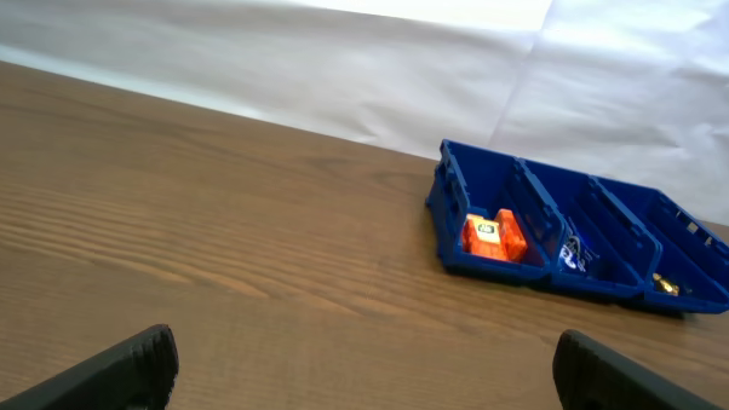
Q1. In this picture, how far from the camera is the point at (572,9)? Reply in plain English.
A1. In this image, the depth of the point at (572,9) is roughly 50.2 cm.

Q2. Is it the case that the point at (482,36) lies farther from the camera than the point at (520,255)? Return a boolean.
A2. true

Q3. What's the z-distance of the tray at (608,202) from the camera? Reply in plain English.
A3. The camera's distance to the tray at (608,202) comes out to 44.4 cm.

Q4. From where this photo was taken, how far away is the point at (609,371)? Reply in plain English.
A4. The point at (609,371) appears at a camera distance of 7.3 cm.

